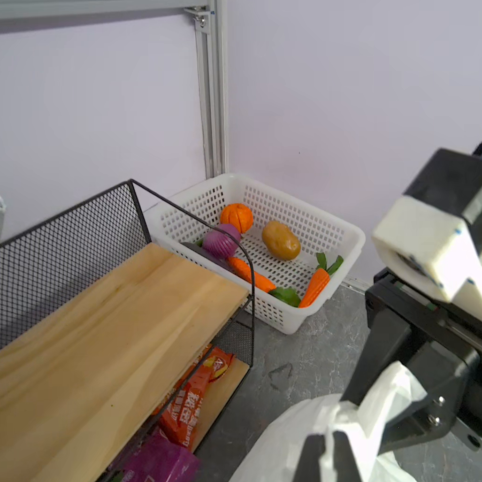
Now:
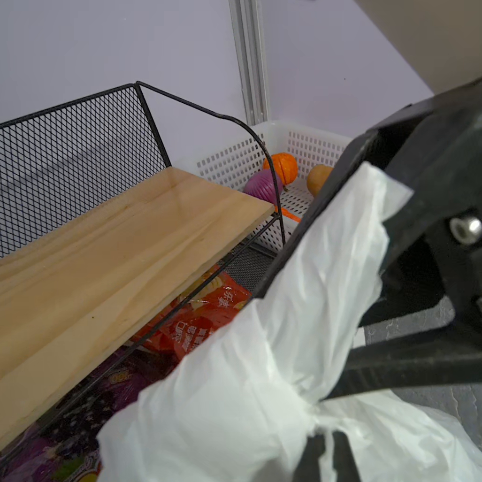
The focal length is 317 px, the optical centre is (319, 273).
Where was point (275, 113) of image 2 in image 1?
[233, 166]
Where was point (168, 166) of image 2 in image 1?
[148, 243]
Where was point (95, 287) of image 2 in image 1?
[106, 376]
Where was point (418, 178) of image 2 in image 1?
moved
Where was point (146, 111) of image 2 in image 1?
[135, 201]
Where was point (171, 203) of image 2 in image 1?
[159, 285]
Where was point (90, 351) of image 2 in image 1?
[116, 437]
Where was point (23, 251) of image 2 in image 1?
[26, 338]
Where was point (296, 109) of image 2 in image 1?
[254, 167]
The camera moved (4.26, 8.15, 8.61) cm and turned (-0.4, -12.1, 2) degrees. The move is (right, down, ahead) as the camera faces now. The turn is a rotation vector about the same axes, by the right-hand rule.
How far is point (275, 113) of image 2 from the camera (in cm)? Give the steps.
Match in image 1: (233, 166)
Lens distortion: small, but non-square pixels can throw off triangulation
Estimated depth ~ 64.4 cm
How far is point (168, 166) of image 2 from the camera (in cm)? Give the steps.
Match in image 1: (148, 243)
Lens distortion: small, but non-square pixels can throw off triangulation
Estimated depth ~ 36.7 cm
